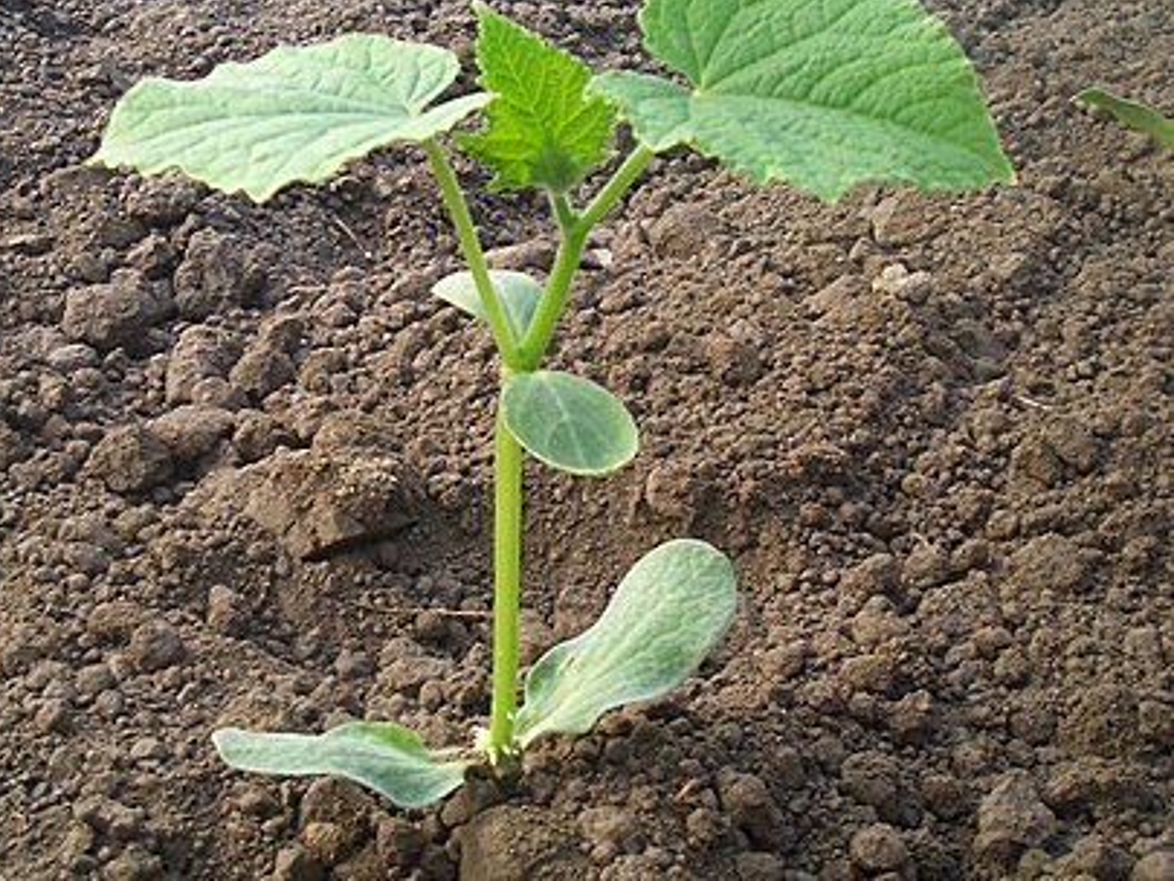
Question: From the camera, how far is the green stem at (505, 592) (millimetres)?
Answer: roughly 546 millimetres

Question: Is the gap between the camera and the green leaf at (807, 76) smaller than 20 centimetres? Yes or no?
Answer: no

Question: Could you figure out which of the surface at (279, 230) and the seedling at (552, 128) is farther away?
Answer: the surface at (279, 230)

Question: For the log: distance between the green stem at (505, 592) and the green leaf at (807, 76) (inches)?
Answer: roughly 4.7 inches

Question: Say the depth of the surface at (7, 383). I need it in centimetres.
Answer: roughly 67.6 centimetres

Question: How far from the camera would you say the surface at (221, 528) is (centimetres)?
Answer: roughly 63.7 centimetres

